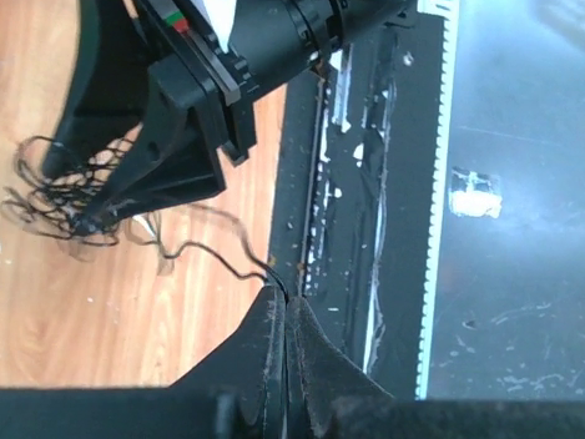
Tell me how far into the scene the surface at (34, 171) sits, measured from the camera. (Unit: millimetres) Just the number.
416

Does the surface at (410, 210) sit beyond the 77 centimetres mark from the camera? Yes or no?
no

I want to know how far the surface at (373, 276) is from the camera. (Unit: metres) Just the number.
0.493

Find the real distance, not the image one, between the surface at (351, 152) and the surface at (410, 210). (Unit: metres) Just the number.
0.079

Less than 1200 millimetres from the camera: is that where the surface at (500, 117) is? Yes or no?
yes

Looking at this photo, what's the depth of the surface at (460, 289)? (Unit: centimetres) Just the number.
52.1

